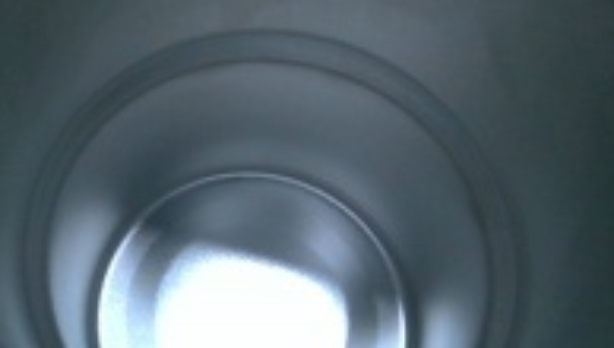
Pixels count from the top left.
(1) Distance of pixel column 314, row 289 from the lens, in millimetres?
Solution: 117
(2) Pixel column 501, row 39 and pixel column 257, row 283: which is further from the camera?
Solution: pixel column 257, row 283
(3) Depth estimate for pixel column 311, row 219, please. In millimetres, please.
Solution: 121
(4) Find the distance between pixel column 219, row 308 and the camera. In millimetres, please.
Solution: 115
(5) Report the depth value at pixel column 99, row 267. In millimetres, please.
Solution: 109
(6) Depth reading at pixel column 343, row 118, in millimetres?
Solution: 105
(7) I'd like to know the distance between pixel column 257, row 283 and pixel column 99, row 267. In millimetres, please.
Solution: 26
